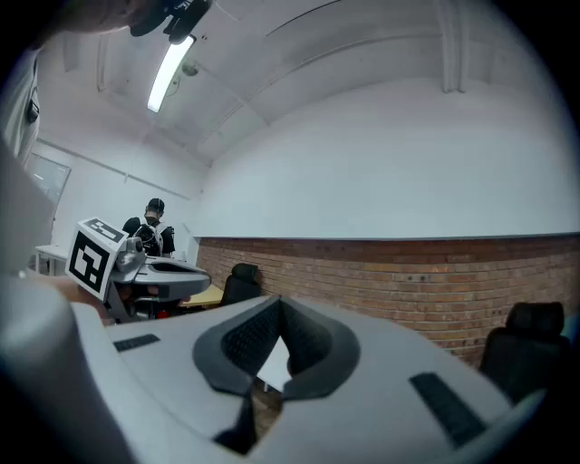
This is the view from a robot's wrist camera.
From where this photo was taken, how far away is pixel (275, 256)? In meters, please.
1.238
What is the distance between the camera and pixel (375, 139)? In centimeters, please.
80.8
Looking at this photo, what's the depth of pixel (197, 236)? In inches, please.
85.2
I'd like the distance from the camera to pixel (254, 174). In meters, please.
1.517
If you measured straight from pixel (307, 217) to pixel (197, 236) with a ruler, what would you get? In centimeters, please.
210.7
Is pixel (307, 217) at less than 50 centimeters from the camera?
No.
